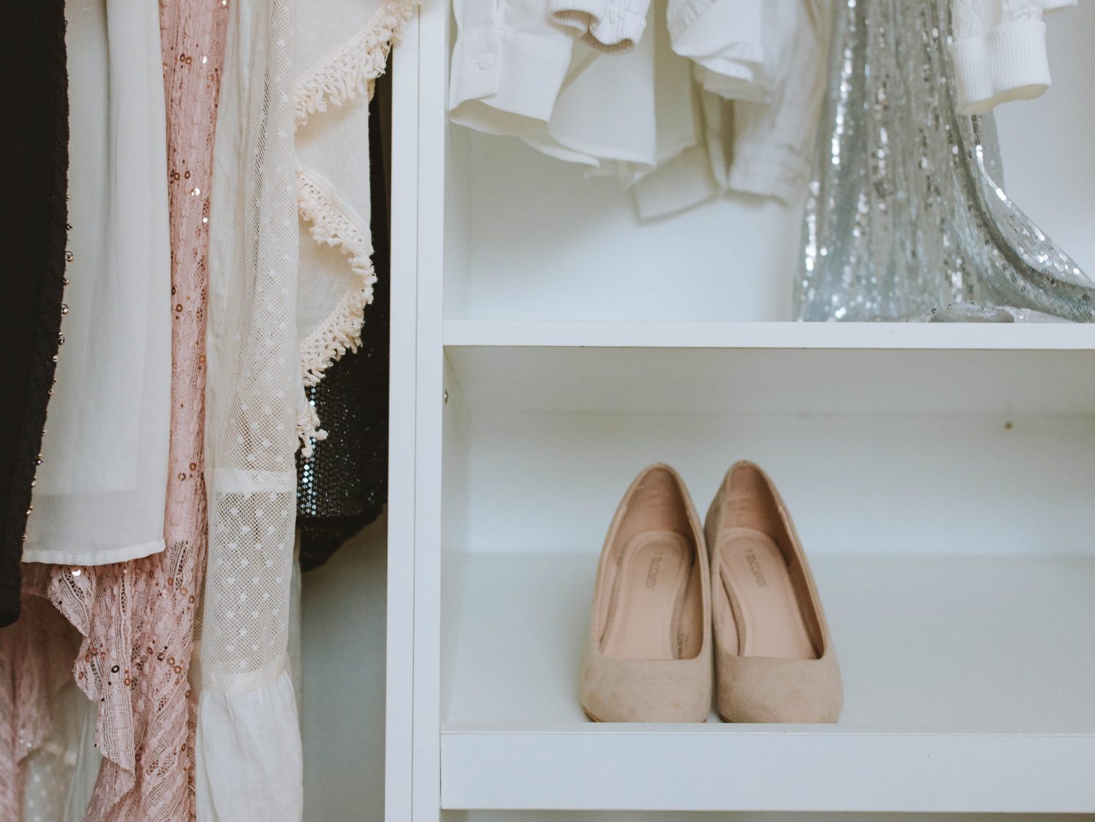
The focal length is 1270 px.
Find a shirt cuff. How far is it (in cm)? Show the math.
Location: (509, 71)
Edge pixels: (452, 74), (569, 67)
Size in pixels = √((569 - 452)² + (74 - 67)²) = 117 px
Real size ≈ 7.2 cm
Distance from the camera = focal length × real size / size in pixels = 1270 × 7.2 / 117 = 78.2 cm
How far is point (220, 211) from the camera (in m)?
0.727
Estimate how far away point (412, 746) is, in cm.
75.0
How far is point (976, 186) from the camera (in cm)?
88.7
